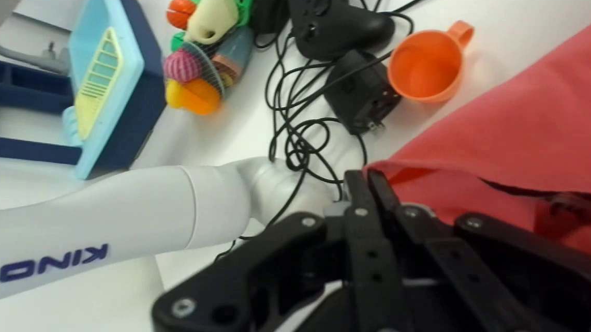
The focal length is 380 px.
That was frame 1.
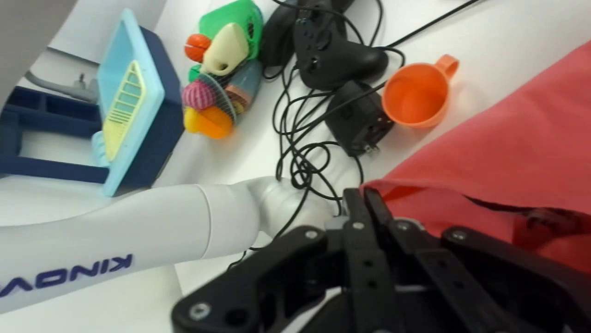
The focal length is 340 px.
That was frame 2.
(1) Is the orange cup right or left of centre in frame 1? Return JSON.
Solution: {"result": "right"}
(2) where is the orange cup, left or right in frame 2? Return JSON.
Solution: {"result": "right"}
